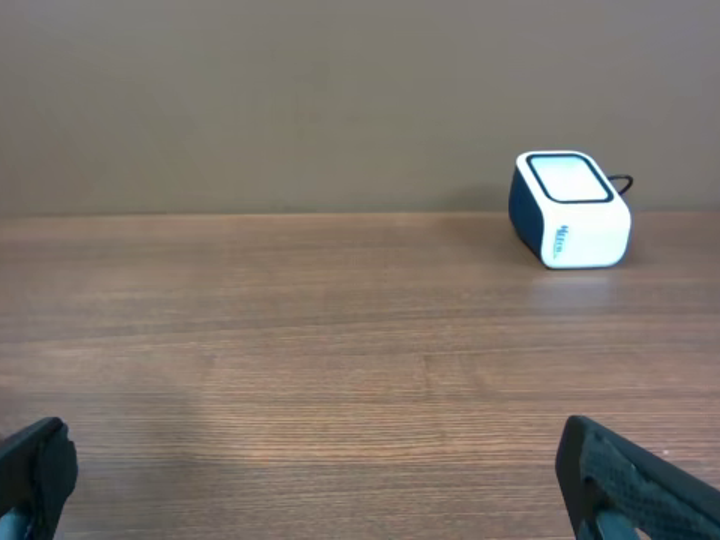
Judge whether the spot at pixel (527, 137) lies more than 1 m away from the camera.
No

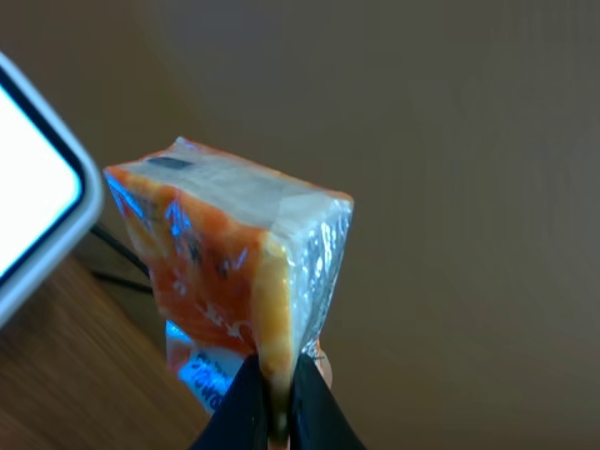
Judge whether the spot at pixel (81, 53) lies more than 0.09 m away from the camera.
Yes

